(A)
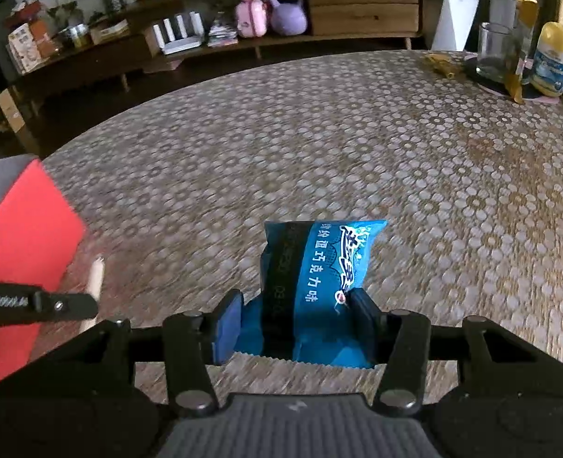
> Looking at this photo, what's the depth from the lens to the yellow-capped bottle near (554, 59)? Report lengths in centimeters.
33.4
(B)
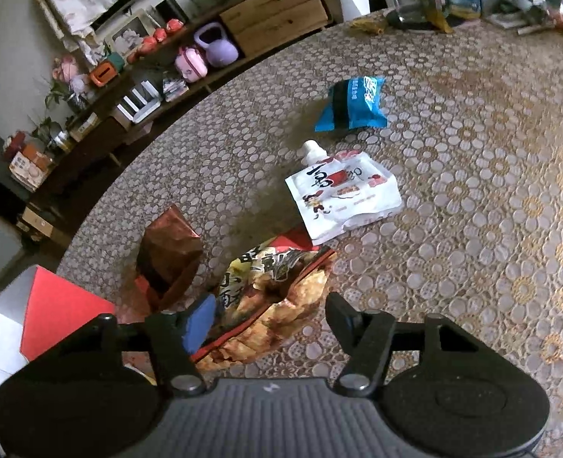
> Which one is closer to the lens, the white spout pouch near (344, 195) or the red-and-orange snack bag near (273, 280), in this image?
red-and-orange snack bag
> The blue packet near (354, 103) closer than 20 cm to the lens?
no
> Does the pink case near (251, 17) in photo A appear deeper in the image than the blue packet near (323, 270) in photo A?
yes
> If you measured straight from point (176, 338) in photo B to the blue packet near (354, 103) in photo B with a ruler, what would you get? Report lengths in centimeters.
24.7
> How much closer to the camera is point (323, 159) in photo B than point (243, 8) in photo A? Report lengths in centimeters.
115.5
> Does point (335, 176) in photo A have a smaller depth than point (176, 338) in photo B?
no
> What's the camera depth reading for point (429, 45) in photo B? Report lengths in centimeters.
29.4
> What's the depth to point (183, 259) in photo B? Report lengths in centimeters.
21.7
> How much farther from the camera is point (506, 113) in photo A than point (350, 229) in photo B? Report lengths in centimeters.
15.3
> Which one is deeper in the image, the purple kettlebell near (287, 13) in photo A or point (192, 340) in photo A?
purple kettlebell near (287, 13) in photo A
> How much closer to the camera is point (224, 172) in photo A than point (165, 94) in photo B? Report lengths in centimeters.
106.4
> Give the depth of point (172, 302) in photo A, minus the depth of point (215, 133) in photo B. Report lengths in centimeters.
-10.1
